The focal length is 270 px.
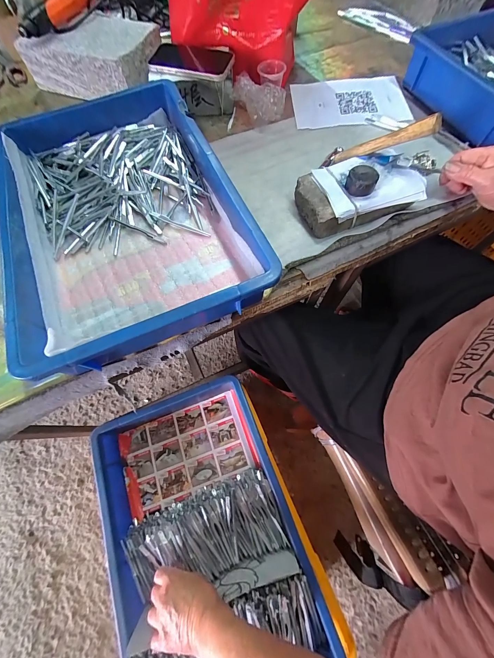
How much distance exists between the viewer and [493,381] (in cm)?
19.9

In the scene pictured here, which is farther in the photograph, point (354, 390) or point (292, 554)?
point (292, 554)

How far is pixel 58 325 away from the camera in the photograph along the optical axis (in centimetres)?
32.4

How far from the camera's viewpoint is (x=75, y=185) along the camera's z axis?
15.27 inches

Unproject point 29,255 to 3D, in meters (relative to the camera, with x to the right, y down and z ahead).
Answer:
(-0.272, -0.093, 0.318)

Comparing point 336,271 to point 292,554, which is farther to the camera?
point 292,554

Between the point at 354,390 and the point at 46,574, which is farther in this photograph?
the point at 46,574

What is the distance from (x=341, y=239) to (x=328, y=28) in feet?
1.783

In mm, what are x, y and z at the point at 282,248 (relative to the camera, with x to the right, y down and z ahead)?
(50, -117, 376)

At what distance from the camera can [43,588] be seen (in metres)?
0.655

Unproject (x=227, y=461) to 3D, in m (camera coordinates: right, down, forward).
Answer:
(-0.040, 0.254, 0.529)

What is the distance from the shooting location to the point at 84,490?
0.735 meters

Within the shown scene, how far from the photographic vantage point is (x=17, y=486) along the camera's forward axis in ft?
2.380

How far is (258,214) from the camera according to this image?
39.6 cm

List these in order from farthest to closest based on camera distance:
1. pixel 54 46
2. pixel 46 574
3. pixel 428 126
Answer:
1. pixel 46 574
2. pixel 54 46
3. pixel 428 126

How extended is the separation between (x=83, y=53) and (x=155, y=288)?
1.478 ft

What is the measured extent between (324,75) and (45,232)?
0.589 meters

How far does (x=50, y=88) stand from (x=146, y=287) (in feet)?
1.711

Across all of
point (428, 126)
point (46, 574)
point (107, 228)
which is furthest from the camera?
point (46, 574)

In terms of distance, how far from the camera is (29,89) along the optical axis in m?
0.507

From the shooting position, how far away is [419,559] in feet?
1.178

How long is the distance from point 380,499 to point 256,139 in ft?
1.972

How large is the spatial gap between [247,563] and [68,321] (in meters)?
0.465
